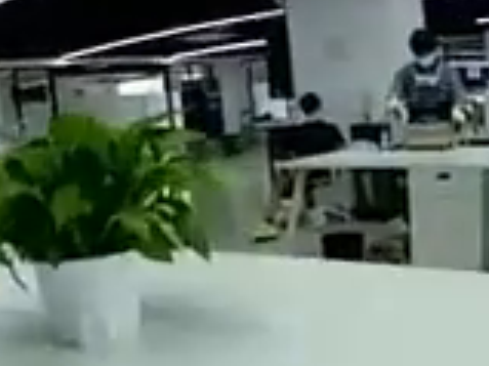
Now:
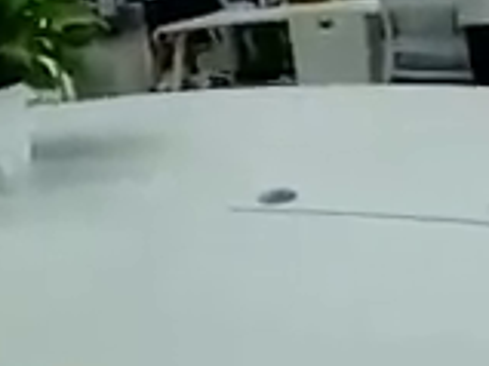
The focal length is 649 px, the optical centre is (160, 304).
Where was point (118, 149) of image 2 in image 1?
[225, 325]
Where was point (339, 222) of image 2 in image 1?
out of view
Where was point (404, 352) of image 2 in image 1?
out of view
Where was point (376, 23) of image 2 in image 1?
out of view
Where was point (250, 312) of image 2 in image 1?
out of view
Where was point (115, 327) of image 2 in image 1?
out of view
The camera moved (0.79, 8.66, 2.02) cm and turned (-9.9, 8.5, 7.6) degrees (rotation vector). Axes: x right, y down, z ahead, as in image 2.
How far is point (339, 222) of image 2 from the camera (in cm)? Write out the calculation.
Match in image 1: out of view, so can't triangulate
Estimated depth ≈ 55.0 cm
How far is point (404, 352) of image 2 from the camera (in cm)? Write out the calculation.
Match in image 1: out of view, so can't triangulate
Estimated depth ≈ 36.3 cm
